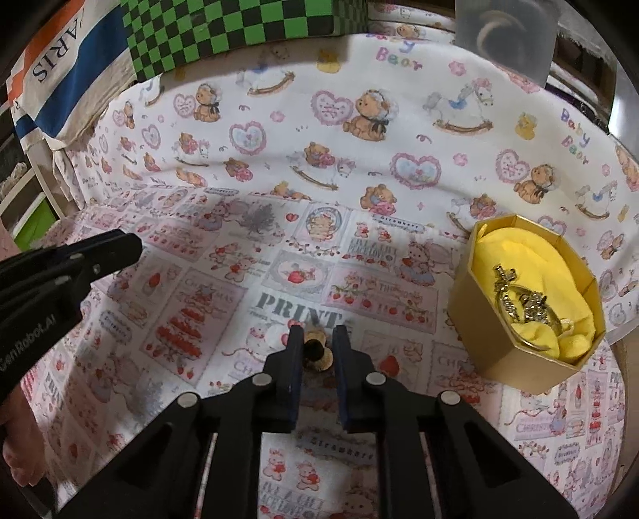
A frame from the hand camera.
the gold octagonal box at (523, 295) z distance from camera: 123 mm
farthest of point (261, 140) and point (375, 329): Point (261, 140)
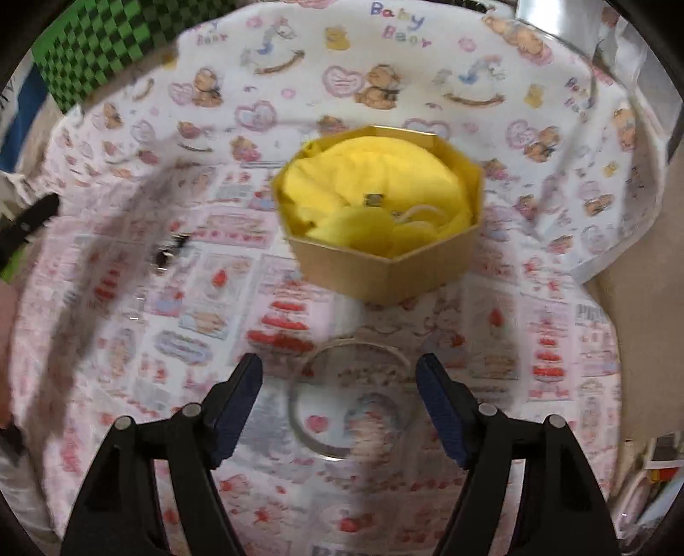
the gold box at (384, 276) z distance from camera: 114 mm
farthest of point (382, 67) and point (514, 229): Point (514, 229)
